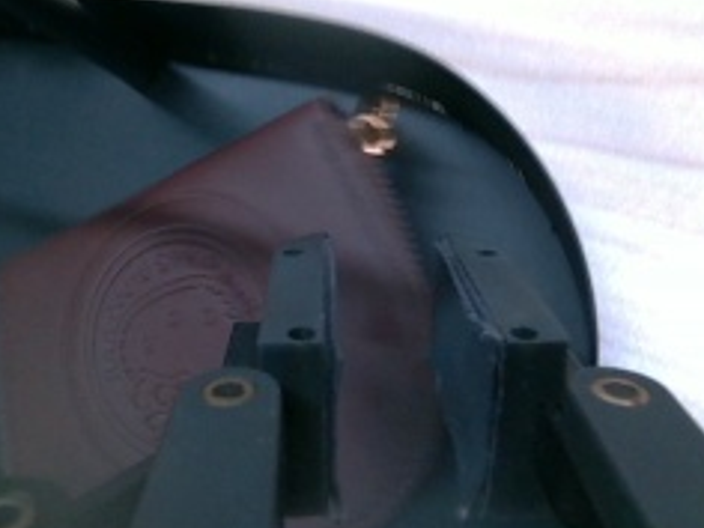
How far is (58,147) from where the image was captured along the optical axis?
201mm

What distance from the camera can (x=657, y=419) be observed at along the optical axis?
67mm

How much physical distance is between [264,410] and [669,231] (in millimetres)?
105

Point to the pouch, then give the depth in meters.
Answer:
(189, 323), 0.132 meters

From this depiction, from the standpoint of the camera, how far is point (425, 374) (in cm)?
11.8

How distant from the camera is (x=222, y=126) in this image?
180 millimetres

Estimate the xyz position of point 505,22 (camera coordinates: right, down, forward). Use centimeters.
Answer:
(3.8, -6.0, 16.0)

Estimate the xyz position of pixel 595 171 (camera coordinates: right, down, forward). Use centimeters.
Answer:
(5.4, -2.0, 14.5)

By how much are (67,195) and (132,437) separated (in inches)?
3.73

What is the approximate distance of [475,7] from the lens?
0.164m

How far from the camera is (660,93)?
144 millimetres

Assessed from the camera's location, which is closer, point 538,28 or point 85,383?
point 85,383

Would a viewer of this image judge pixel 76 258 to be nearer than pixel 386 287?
No

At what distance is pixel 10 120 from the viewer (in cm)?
21.2

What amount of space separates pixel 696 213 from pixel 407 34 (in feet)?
0.271

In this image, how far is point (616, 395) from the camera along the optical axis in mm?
71

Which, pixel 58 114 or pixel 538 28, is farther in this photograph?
pixel 58 114
